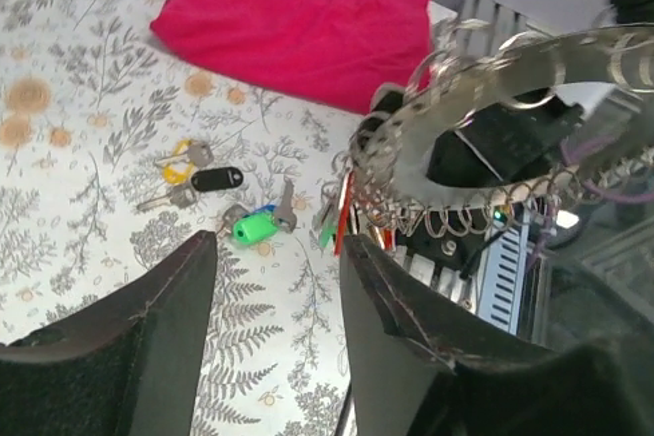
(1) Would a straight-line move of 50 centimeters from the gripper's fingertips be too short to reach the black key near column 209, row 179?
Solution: Nope.
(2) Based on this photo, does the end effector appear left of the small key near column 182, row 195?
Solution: Nope.
